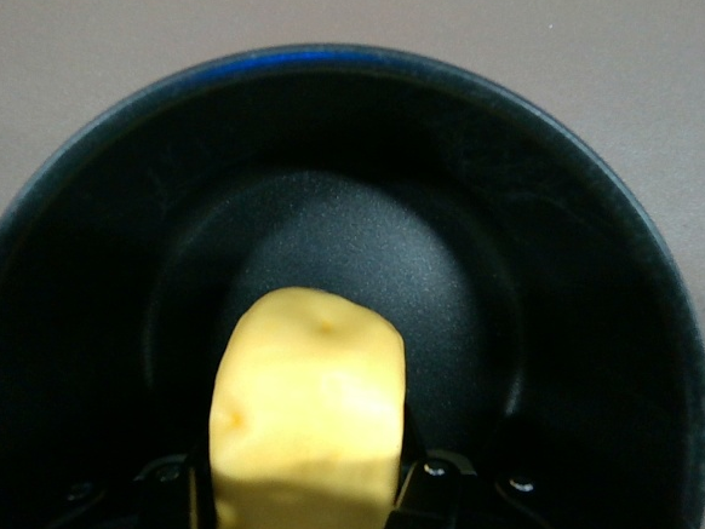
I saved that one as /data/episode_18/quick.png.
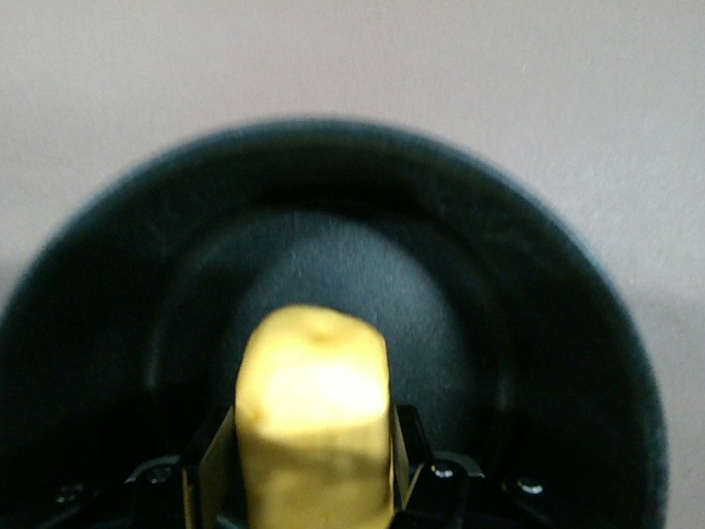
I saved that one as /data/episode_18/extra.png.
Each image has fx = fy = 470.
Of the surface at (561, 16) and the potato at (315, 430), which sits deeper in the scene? The surface at (561, 16).
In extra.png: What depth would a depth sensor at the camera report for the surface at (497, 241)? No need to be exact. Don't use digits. One hundred forty-seven millimetres.
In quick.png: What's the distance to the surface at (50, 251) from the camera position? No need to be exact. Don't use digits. One hundred fifteen millimetres.
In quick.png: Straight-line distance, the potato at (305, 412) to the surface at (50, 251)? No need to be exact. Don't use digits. Seventy-six millimetres.
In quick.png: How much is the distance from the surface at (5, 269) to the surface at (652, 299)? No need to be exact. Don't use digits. One hundred forty-six millimetres.
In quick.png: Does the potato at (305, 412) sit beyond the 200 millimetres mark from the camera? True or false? False.
